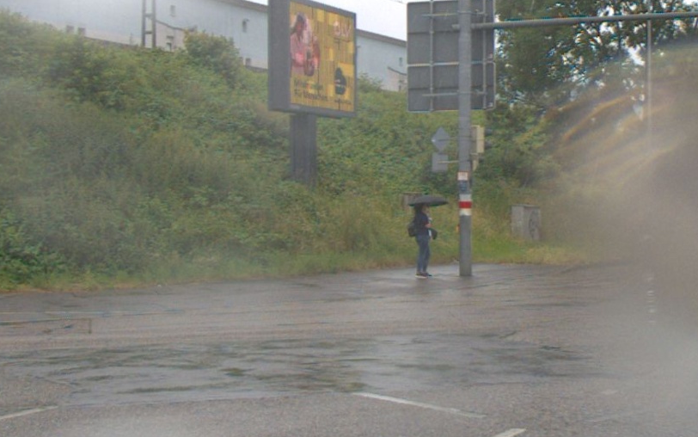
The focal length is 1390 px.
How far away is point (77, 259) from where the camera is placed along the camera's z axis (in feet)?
90.4

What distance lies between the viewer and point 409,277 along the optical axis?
29.3 meters

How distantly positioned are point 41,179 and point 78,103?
3.34 m

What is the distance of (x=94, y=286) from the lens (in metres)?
26.6

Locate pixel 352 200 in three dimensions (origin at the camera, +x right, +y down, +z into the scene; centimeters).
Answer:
(11, -42, 3334)

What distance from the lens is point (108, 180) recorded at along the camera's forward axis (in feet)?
98.3

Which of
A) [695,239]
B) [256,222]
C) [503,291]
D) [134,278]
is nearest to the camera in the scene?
[503,291]

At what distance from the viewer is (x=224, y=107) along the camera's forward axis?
3950 cm

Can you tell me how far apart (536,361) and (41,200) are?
734 inches

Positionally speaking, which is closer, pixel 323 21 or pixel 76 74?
pixel 76 74

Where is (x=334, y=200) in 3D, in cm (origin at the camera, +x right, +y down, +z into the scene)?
(-33, -43, 3405)

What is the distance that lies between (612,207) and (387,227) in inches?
819

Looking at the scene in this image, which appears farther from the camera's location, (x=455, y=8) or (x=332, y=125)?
(x=332, y=125)

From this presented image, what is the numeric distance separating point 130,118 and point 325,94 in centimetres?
554

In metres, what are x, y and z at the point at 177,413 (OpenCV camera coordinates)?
(-1.16, 1.26, 9.63)

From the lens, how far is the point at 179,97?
38.1 meters

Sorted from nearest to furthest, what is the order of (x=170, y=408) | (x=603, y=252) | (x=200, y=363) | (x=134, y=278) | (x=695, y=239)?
(x=170, y=408) → (x=200, y=363) → (x=134, y=278) → (x=695, y=239) → (x=603, y=252)

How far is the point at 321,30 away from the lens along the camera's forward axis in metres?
36.4

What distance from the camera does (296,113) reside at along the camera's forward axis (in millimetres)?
36219

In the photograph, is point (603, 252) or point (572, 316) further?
point (603, 252)

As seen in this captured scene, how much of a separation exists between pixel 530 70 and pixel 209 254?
19.8 metres

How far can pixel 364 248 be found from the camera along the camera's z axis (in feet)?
108

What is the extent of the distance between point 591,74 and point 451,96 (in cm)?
1573
